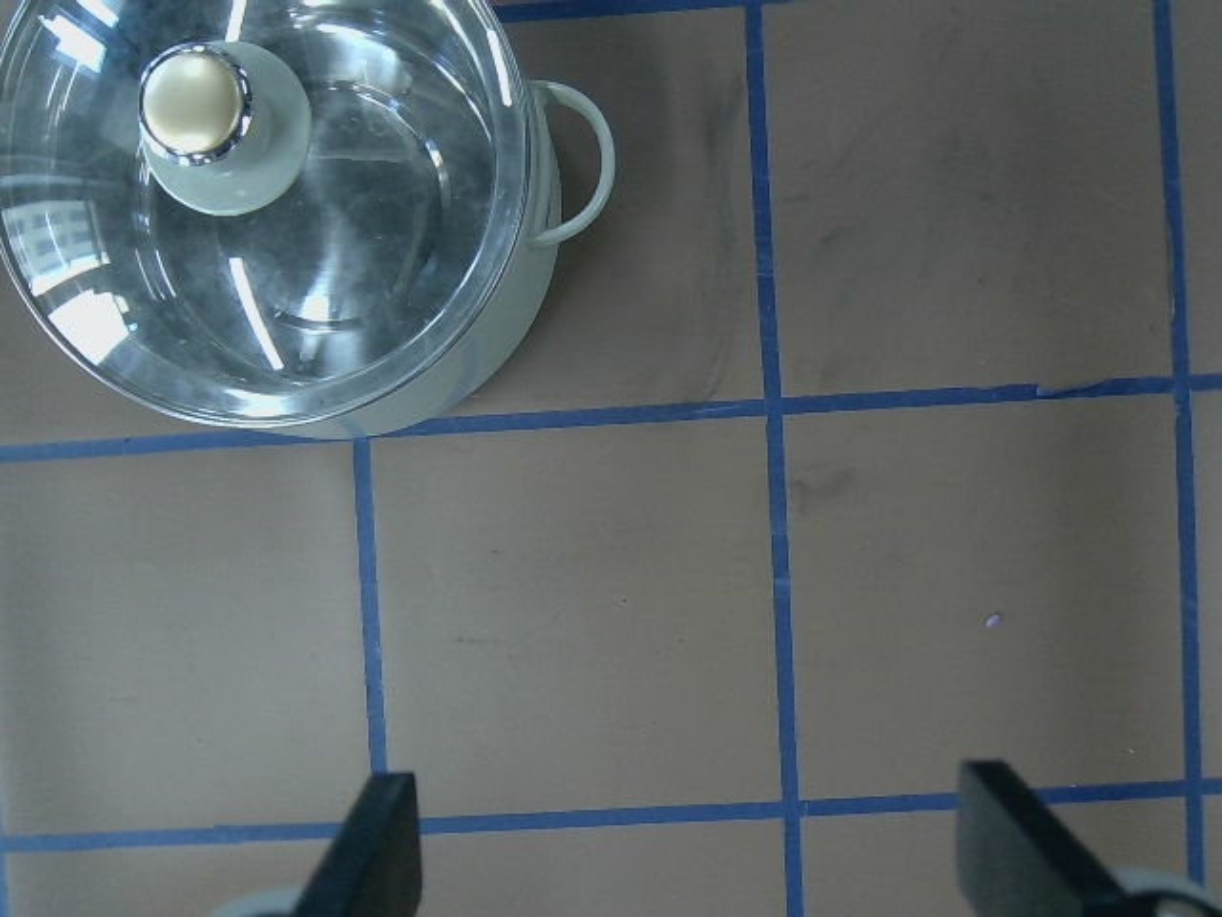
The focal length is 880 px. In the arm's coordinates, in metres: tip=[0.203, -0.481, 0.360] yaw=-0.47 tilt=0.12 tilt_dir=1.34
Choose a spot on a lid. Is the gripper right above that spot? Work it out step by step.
Lid: pixel (264, 195)
Spot straight below the gripper: (656, 571)
Offset right in the image: about -0.155 m
Offset up in the image: about 0.169 m
Image right, in the arm's axes = (cos(yaw), sin(yaw)) = (cos(-0.47), sin(-0.47)) = (0.892, -0.453)
Image up, in the arm's axes = (-sin(yaw), cos(yaw)) = (0.453, 0.892)
Move = offset right * image right + offset up * image up = -0.155 * (0.892, -0.453) + 0.169 * (0.453, 0.892) = (-0.062, 0.221) m
Goal = tip + move = (0.203, -0.481) + (-0.062, 0.221) = (0.141, -0.260) m
Distance to move = sqrt((-0.062)^2 + 0.221^2) = 0.230 m
Lined up (within 0.02 m)? 0.230 >= 0.02, so no
